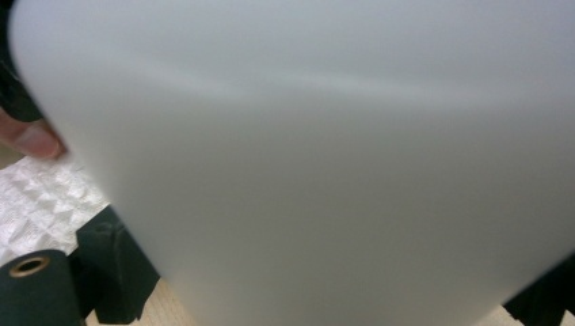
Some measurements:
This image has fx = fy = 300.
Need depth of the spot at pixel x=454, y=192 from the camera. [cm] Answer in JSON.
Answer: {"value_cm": 8.0}
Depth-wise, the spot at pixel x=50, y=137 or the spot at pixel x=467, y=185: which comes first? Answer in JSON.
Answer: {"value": "spot at pixel x=467, y=185"}
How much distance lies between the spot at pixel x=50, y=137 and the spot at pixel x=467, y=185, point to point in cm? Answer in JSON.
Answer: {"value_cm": 15.5}
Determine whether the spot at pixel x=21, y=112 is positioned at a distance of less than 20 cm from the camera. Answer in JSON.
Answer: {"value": true}
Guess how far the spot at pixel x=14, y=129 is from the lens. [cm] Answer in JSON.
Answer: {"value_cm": 11.8}
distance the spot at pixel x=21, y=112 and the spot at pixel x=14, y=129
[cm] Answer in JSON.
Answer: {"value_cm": 0.9}
